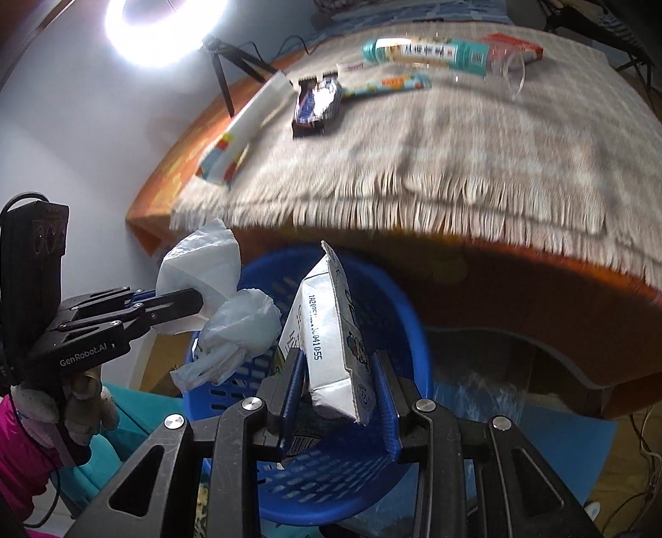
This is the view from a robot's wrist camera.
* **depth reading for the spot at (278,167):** 230 millimeters
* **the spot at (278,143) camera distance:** 254 millimeters
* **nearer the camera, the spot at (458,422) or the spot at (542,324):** The spot at (458,422)
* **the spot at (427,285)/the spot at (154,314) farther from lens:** The spot at (427,285)
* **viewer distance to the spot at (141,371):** 704 millimeters
